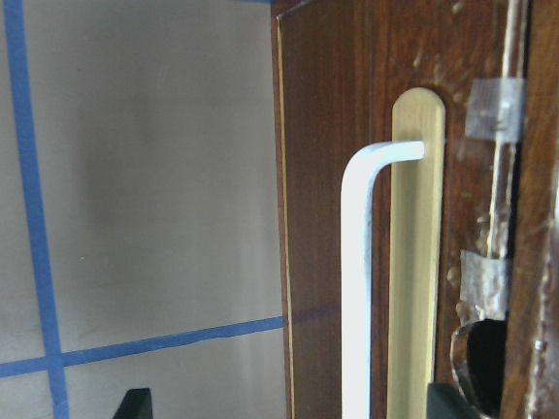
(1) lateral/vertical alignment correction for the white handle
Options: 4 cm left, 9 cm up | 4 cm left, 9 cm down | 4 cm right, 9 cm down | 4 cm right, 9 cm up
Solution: 4 cm right, 9 cm up
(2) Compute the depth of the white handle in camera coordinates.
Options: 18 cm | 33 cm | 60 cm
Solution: 18 cm
